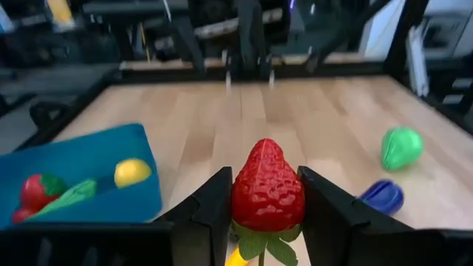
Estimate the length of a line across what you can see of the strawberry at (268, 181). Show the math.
Physical size ≈ 4.3 cm
Edge pixels: (268, 138), (268, 250)
Size in pixels = 250 − 138 = 112 px
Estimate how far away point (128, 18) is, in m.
0.86
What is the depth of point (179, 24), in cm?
29.0
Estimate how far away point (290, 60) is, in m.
0.62
